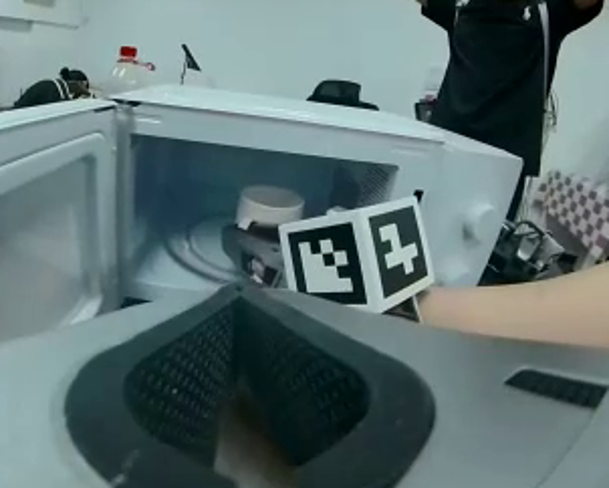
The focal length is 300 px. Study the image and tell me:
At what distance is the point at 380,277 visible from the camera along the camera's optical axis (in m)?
0.20

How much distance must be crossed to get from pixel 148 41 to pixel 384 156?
3470 millimetres

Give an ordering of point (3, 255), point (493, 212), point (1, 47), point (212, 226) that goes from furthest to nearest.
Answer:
point (1, 47)
point (212, 226)
point (493, 212)
point (3, 255)

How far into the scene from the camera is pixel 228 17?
2.24 metres

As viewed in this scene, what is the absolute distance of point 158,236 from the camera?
0.42m

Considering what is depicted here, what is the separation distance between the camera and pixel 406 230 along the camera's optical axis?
0.22 meters

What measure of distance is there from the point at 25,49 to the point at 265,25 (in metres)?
3.00

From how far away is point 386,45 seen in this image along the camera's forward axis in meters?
2.13

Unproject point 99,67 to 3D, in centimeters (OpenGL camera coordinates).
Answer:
(-251.3, 206.6, -275.2)

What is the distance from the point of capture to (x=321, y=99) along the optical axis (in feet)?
5.83

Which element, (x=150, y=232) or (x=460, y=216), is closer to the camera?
(x=460, y=216)

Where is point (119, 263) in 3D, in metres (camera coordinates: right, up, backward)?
(-0.201, -0.032, -0.309)

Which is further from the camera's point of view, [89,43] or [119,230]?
[89,43]

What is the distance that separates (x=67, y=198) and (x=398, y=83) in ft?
8.49

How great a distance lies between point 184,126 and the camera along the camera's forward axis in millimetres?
252

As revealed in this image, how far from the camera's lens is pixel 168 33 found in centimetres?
241.5

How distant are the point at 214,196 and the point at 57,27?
4225 millimetres

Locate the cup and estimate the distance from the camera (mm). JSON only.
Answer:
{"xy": [271, 208], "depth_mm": 345}
